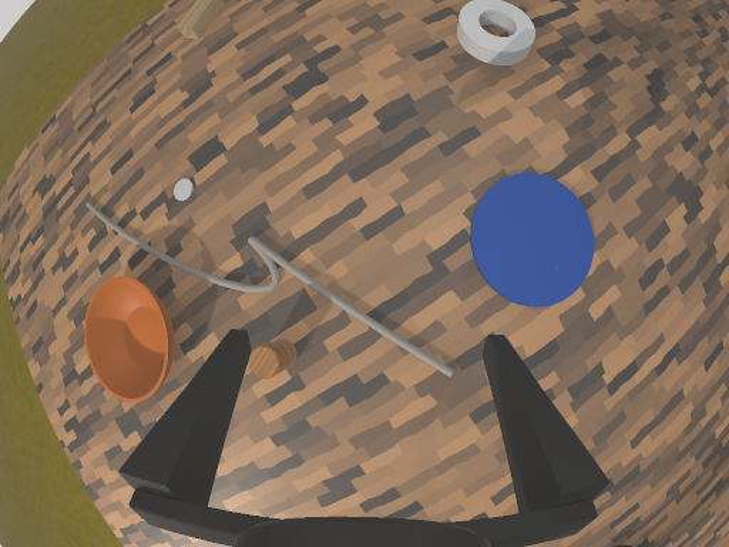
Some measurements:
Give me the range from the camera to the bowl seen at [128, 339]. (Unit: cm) Approximately 25.2 cm.
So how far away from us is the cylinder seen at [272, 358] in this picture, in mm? Around 203 mm.
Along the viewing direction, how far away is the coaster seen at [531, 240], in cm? About 22.3 cm from the camera.
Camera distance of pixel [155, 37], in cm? That's 28.2 cm.
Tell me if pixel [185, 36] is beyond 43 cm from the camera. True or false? False.
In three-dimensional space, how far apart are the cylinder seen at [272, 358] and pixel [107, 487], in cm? Roughly 27.7 cm.
